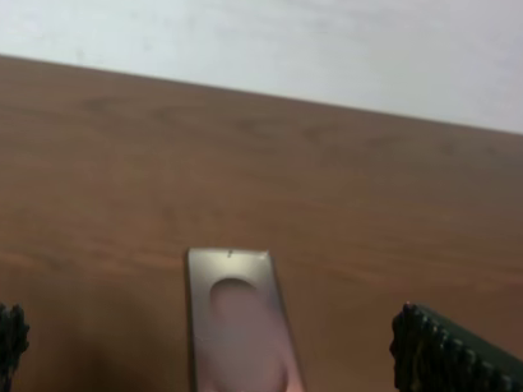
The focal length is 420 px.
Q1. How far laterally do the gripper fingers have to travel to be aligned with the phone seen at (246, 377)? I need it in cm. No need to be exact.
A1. right 3

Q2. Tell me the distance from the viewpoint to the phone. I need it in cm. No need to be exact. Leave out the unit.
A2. 29

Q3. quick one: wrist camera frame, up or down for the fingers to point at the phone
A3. down

